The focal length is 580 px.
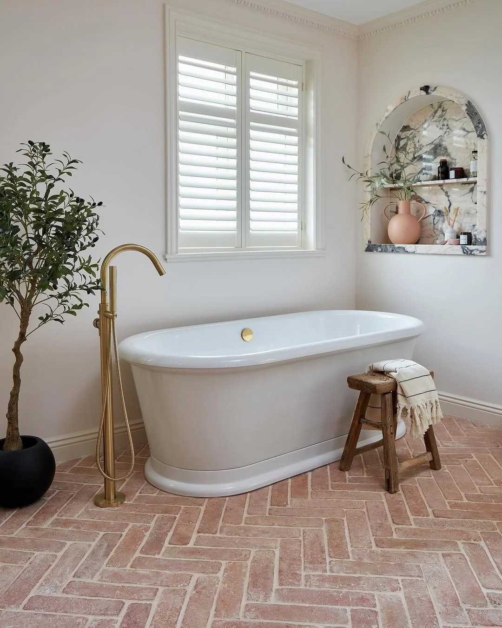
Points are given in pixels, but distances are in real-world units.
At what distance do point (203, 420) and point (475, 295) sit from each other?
2.17 meters

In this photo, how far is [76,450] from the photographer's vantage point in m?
3.35

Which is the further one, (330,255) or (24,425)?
(330,255)

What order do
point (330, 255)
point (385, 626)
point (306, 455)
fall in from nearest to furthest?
point (385, 626) < point (306, 455) < point (330, 255)

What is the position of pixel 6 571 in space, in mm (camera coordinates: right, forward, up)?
(-924, 2201, -975)

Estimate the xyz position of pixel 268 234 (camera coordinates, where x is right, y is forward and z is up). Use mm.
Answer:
(125, 4188, 574)

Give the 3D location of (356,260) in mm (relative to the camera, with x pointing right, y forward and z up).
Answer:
(856, 4711, 435)

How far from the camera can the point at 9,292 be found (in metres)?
2.69

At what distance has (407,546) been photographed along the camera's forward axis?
2.36 meters

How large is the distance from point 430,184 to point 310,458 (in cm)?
226

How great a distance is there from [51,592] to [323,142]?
3472 millimetres

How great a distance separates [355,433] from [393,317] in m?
1.13

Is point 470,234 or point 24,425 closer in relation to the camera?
point 24,425

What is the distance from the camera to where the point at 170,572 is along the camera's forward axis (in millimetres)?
2186

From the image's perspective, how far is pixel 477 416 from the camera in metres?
3.96

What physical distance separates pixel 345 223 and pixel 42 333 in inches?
98.5

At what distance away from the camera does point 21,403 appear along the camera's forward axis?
316 cm

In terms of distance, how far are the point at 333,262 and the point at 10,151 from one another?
249cm

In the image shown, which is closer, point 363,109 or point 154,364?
point 154,364

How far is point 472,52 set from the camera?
3.79 metres

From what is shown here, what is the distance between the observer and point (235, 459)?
2.86m

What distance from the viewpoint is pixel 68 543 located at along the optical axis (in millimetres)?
2412

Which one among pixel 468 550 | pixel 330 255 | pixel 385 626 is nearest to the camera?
pixel 385 626
